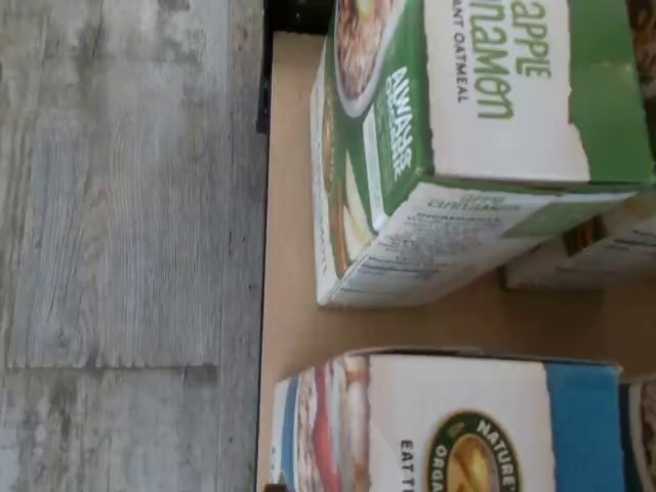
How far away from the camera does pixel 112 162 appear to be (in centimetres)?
43.6

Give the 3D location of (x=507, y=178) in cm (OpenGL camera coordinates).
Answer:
(4.3, 2.0, -15.6)

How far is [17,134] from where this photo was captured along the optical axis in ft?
1.423

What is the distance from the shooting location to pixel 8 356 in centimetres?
39.5

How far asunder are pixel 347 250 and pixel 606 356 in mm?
200

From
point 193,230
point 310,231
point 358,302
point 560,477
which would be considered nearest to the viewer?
point 560,477

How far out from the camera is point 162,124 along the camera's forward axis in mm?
448

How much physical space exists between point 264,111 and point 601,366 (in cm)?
33.1

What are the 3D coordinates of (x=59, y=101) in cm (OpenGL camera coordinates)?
(-19.7, 11.0, -44.4)

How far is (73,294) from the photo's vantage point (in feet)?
1.344

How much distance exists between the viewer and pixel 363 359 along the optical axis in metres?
0.138

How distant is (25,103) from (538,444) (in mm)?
429

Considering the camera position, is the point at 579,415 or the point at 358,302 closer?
the point at 579,415

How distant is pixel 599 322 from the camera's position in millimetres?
365

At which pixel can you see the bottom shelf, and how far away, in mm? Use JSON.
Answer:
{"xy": [294, 306], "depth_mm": 345}

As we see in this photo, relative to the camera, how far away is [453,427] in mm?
136

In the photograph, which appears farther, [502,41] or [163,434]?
[163,434]

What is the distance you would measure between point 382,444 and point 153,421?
0.299 meters

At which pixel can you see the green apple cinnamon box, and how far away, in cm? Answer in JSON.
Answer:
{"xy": [450, 154], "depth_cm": 15.4}
